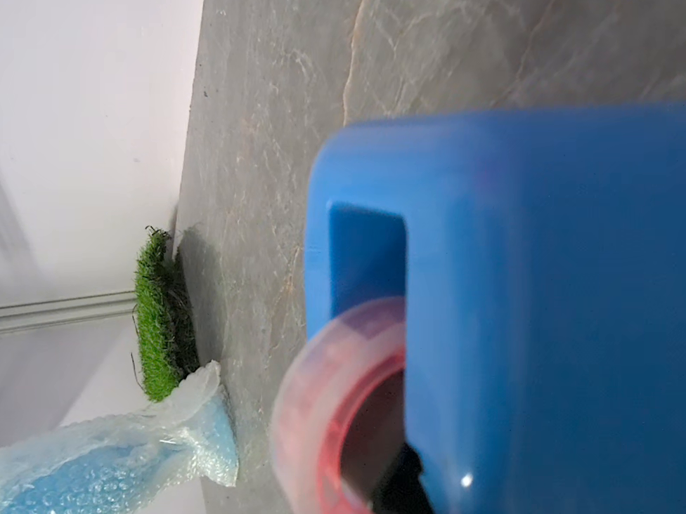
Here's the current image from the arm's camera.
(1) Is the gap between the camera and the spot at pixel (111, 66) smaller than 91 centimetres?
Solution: Yes.
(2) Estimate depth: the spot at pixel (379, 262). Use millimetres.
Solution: I'd estimate 78 millimetres.
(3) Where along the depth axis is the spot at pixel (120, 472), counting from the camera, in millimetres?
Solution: The spot at pixel (120, 472) sits about 386 millimetres away.
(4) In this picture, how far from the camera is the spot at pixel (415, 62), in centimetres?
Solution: Roughly 13.5 centimetres from the viewpoint.
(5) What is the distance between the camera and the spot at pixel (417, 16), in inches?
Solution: Roughly 5.2 inches from the viewpoint.
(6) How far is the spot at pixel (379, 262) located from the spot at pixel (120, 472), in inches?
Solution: About 15.4 inches, straight-line.
